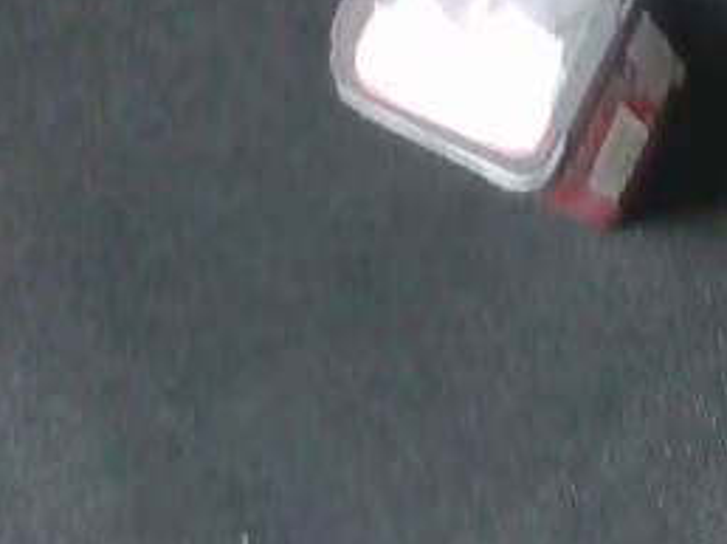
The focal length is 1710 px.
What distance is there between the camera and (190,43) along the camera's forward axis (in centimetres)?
38.8

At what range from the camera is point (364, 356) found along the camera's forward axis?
0.370 metres

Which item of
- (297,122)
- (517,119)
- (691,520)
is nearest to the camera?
(517,119)

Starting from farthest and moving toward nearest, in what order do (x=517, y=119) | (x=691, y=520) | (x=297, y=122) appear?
(x=297, y=122)
(x=691, y=520)
(x=517, y=119)

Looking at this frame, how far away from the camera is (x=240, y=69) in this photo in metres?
0.384

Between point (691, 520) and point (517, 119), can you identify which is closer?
point (517, 119)

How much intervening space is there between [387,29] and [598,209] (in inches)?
2.64

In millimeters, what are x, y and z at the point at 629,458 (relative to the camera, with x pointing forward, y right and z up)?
(351, 55, -38)

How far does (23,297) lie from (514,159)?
0.153 meters

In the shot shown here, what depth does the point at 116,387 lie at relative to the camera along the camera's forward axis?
387 mm

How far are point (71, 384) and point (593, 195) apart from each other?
13.4 centimetres

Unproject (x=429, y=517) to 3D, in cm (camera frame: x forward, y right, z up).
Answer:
(36.3, 1.4, -5.2)

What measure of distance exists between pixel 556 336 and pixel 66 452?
114mm

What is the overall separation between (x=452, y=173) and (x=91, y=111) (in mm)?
84

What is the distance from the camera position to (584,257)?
0.358 meters

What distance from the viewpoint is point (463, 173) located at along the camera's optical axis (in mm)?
367

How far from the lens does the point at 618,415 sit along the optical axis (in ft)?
1.156

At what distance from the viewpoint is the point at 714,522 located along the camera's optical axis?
344 mm

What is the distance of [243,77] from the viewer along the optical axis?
1.259ft

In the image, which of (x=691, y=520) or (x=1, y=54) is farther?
(x=1, y=54)

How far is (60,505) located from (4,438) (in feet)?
0.067

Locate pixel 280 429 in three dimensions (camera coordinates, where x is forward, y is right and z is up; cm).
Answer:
(37.5, -1.8, -3.4)

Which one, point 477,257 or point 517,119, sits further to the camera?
point 477,257
